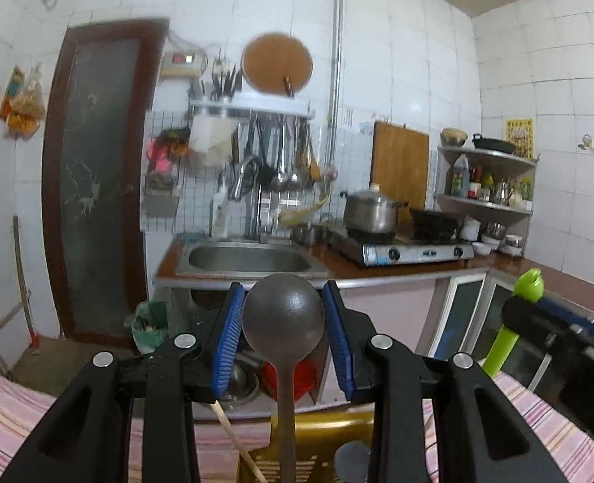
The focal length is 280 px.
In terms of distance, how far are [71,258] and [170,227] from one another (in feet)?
2.143

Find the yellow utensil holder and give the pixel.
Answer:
(327, 470)

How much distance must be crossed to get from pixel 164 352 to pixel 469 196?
190.0 cm

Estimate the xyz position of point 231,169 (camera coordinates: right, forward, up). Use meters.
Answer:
(-0.304, 1.232, 0.331)

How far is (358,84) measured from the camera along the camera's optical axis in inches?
53.71

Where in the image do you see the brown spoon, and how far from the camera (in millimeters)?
[283, 326], 111 millimeters

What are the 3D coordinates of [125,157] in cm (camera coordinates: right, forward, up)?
(-84.0, 113.0, 40.1)

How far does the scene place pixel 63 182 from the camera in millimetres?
1049

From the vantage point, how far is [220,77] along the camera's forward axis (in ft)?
3.664

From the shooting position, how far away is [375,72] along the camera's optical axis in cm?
137.6

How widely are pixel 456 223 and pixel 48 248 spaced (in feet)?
7.330

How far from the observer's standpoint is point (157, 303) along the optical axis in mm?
1221

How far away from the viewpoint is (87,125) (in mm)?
1020

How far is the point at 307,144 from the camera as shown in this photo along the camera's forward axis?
1.301 m

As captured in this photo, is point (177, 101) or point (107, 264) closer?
point (177, 101)

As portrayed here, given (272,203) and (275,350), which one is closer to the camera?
(275,350)

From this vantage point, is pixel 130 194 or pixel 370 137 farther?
pixel 370 137

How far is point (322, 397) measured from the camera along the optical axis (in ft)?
3.491

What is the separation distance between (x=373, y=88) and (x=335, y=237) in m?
0.916
